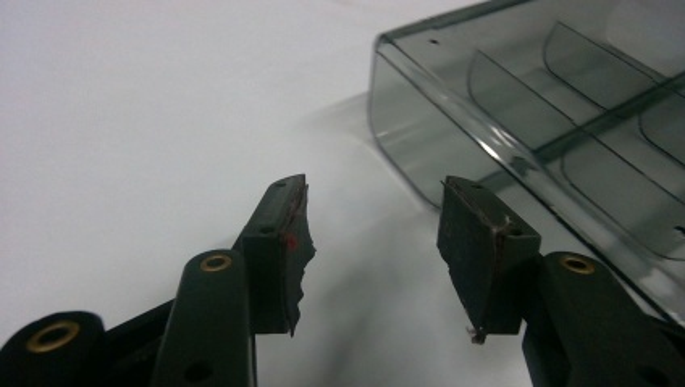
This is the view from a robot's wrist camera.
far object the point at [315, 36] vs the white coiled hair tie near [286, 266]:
no white coiled hair tie in this image
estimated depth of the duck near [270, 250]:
no duck in view
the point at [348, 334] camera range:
11.7 cm
